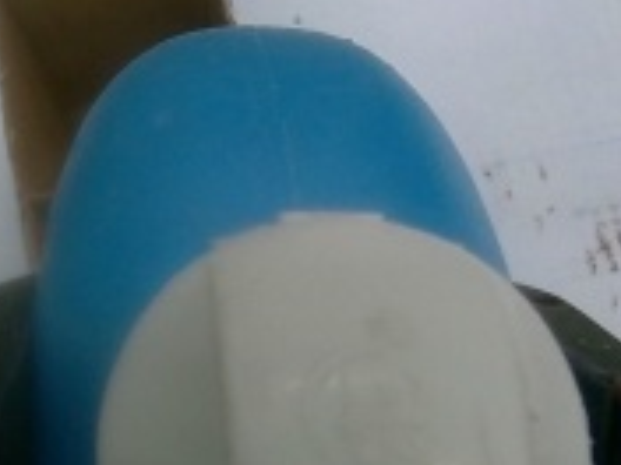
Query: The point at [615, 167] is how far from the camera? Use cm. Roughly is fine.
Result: 49 cm or so.
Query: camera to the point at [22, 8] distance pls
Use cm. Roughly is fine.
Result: The depth is 34 cm.
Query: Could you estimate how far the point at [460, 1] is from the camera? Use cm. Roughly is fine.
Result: Roughly 50 cm from the viewpoint.
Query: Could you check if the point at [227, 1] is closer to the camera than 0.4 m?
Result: Yes.
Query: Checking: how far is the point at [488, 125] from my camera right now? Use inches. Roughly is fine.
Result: About 19 in from the camera.
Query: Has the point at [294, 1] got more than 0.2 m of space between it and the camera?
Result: Yes.
